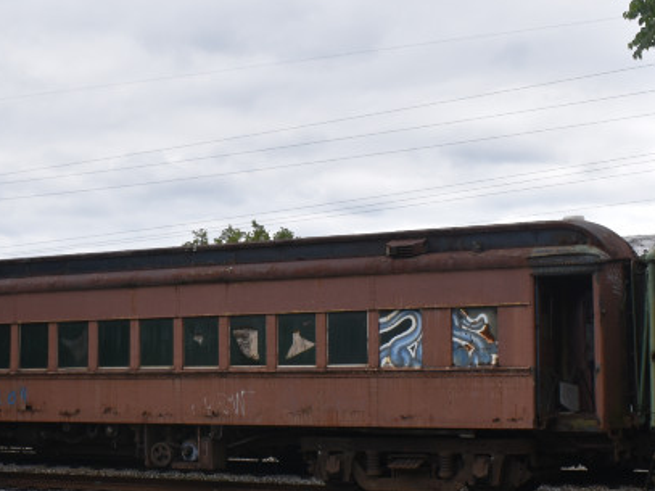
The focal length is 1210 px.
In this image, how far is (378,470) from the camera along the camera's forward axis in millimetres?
15693

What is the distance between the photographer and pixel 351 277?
15.5m

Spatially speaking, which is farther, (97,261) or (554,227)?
(97,261)

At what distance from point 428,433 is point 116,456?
6424 mm

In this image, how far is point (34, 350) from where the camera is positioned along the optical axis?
17893mm

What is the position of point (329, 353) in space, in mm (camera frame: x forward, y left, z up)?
(15530, -9, -1385)

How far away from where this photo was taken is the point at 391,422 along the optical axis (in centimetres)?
1502

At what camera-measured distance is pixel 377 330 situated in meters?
15.3

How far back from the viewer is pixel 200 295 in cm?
1657

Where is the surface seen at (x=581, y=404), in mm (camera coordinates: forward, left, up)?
(15241, -3084, -1969)

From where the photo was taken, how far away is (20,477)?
704 inches

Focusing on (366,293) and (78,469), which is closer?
(366,293)

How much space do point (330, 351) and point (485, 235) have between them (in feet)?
7.88

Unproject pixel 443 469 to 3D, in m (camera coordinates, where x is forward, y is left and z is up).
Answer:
(15.26, -1.43, -2.80)

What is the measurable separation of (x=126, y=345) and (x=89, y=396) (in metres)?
0.99

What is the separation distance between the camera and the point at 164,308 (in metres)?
16.8

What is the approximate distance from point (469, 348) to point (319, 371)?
1.97 m

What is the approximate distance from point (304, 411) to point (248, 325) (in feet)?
4.67

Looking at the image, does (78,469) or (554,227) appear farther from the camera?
(78,469)

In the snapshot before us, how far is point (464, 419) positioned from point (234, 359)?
3.30 m

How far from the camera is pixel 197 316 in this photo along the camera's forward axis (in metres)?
16.5
